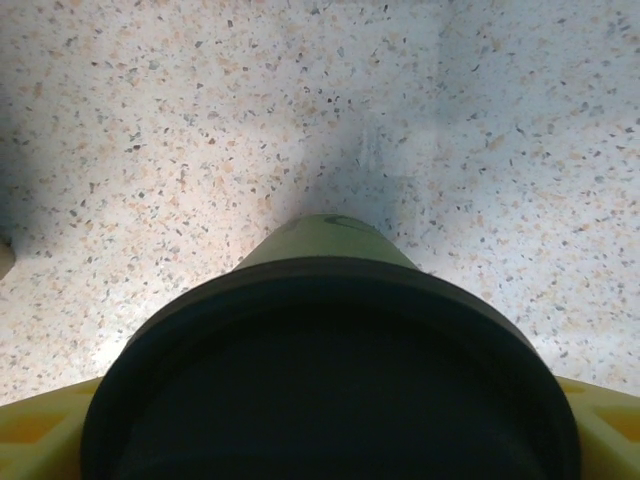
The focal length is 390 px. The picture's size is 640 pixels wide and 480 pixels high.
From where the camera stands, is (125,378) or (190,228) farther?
(190,228)

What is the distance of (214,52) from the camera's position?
0.505 ft

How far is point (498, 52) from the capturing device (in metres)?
0.153

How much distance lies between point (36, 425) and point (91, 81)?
0.456 feet

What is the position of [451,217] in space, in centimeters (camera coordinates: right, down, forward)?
(5.7, -1.2, 17.2)

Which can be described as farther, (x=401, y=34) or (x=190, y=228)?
(x=190, y=228)

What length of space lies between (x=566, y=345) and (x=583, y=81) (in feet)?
0.396

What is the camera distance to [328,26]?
0.495 feet

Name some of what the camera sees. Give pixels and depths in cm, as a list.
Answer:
- black lid (330,380): 5.2 cm

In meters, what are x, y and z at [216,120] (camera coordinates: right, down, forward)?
(-0.043, -0.051, 0.161)

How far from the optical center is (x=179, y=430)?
5.1 centimetres

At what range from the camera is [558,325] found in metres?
0.187

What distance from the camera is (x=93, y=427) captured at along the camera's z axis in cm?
6.4

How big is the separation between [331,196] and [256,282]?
0.389 ft

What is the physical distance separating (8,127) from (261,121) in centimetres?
10.7

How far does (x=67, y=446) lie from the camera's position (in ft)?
0.203

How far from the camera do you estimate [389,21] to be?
0.492 feet

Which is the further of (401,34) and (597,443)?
(401,34)
